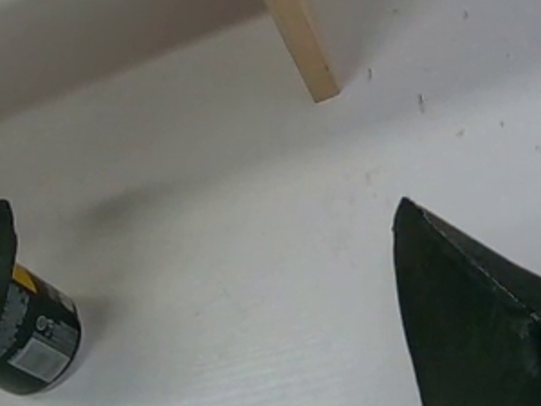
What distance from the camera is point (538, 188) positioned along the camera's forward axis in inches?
13.13

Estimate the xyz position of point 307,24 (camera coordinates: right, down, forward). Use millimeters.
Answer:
(18, -89, 348)

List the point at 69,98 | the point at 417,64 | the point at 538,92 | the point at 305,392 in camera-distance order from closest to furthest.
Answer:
the point at 305,392 < the point at 538,92 < the point at 417,64 < the point at 69,98

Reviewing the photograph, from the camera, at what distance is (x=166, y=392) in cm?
34.8

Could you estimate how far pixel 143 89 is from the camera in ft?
1.484

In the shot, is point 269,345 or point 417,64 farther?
point 417,64

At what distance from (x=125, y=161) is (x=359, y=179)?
0.483 feet

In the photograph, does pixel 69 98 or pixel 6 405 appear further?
pixel 69 98

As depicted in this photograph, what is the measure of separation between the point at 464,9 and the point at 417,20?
2.6cm

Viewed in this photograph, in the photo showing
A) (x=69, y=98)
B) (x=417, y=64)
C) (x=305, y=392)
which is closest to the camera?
(x=305, y=392)

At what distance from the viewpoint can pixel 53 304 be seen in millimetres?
355

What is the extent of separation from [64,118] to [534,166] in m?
0.294

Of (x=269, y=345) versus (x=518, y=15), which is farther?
(x=518, y=15)

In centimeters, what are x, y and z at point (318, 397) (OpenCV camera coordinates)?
(2.0, 8.5, 32.3)

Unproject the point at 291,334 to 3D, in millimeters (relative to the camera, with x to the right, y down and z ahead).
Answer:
(9, 61, 341)

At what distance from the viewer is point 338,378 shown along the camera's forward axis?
0.324 meters

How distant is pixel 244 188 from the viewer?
1.277 feet

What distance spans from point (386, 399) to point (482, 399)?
222mm

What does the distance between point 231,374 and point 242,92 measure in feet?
0.547

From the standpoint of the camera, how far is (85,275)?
0.398m

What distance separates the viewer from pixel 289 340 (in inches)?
13.39

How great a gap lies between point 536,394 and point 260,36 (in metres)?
0.379

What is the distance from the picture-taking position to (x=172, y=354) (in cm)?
35.7
